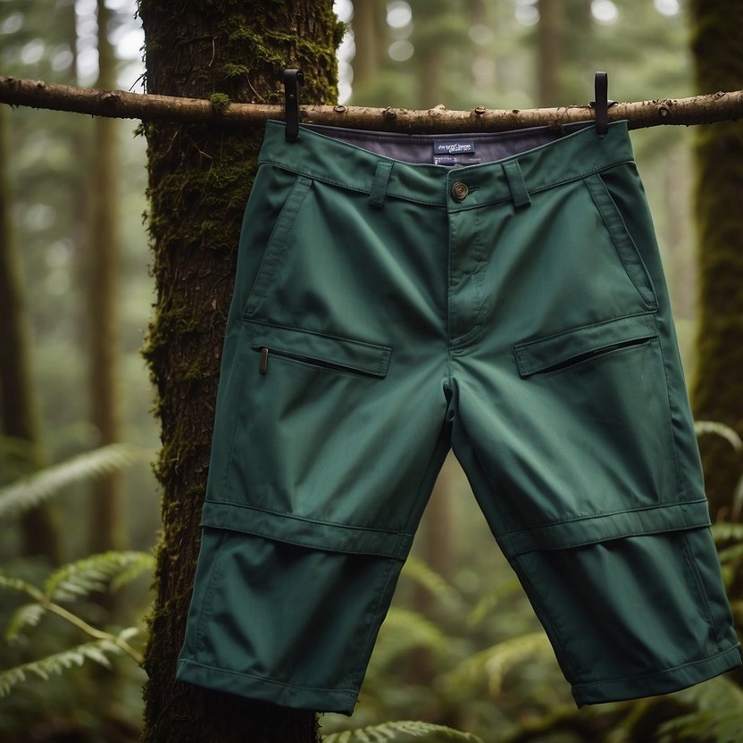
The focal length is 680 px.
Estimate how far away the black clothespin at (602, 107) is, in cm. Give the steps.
Opposite edges: (601, 71), (601, 135)
Actual size ≈ 18.3 cm
Size in pixels = 135 − 71 = 64 px
Distance = focal length × actual size ÷ size in pixels = 680 × 18.3 ÷ 64 = 194.4 cm
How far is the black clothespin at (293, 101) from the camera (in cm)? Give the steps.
Opposite edges: (292, 68), (292, 142)
Actual size ≈ 20.3 cm
Size in pixels = 142 − 68 = 74 px
Distance = focal length × actual size ÷ size in pixels = 680 × 20.3 ÷ 74 = 186.5 cm
